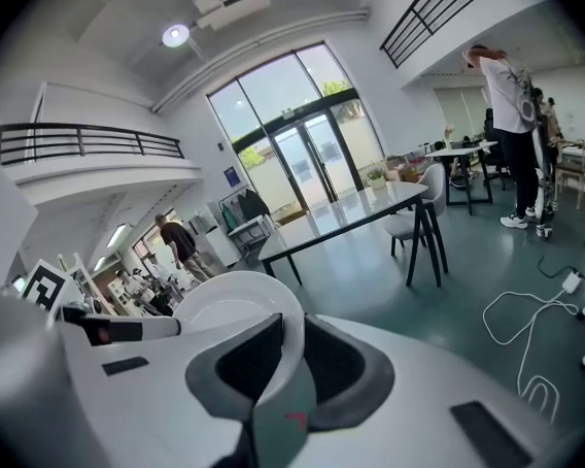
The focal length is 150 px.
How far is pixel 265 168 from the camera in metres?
3.841

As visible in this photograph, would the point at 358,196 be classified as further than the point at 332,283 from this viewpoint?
No

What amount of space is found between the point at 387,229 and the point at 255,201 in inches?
116.72

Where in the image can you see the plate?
(235, 299)

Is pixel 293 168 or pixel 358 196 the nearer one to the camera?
pixel 358 196

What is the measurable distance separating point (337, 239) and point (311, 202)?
198.7 cm

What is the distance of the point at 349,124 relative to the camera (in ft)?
11.260

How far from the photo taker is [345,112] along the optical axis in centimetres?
335.1

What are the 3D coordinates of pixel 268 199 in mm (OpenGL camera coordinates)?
(-644, 918, -4062)

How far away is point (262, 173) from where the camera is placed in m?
3.883

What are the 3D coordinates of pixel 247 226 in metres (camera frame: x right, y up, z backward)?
(-0.849, 0.147, -2.885)

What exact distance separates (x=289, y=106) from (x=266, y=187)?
216.5 cm

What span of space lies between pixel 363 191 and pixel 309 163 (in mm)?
2878

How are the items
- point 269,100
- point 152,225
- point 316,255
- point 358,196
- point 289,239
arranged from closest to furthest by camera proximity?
point 289,239
point 358,196
point 316,255
point 269,100
point 152,225

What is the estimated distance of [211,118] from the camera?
3.163 meters

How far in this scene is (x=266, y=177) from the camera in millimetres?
3907

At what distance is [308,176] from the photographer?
3862 millimetres

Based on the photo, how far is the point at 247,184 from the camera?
142.00 inches
